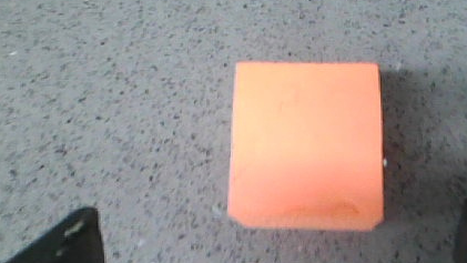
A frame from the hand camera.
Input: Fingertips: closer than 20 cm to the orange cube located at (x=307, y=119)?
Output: Yes
